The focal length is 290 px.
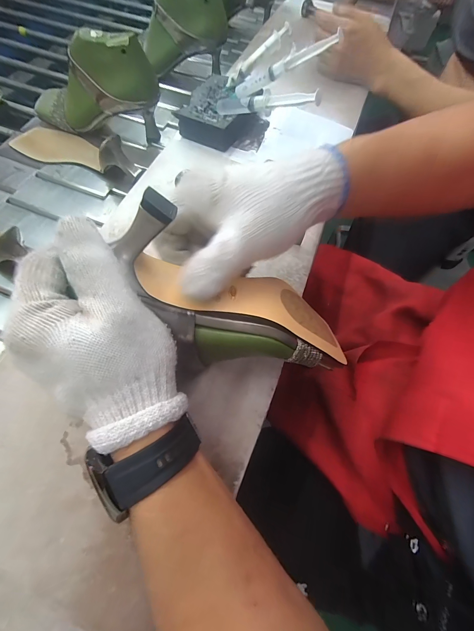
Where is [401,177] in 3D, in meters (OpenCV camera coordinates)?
(0.138, -0.116, 0.240)

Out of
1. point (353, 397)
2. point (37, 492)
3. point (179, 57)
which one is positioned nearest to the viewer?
point (37, 492)

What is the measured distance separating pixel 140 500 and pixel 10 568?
0.137 m

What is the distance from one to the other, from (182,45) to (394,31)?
1914mm

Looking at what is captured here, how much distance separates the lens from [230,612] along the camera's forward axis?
153 millimetres

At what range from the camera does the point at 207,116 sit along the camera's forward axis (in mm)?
408

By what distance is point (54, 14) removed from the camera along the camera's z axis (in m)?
0.732

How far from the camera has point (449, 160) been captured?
235 millimetres

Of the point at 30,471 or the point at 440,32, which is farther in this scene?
the point at 440,32

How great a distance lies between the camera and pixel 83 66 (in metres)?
0.418

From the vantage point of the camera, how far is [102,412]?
0.535ft

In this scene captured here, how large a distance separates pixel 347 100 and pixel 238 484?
0.616 meters

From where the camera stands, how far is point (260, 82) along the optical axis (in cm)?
38.7

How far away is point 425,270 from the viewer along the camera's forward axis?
82.9 cm

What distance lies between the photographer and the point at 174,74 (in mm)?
613

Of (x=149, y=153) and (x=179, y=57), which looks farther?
(x=179, y=57)

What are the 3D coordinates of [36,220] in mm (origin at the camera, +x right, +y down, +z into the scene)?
(-290, -138, 414)

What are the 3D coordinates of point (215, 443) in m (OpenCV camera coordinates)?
(-0.019, 0.111, 0.248)

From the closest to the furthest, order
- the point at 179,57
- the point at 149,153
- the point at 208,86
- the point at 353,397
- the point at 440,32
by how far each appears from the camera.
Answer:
the point at 353,397
the point at 208,86
the point at 149,153
the point at 179,57
the point at 440,32

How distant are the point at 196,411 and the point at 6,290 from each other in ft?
0.992

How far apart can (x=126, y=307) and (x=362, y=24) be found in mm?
620

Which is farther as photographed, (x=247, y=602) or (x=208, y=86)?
(x=208, y=86)

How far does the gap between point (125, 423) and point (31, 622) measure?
163 mm
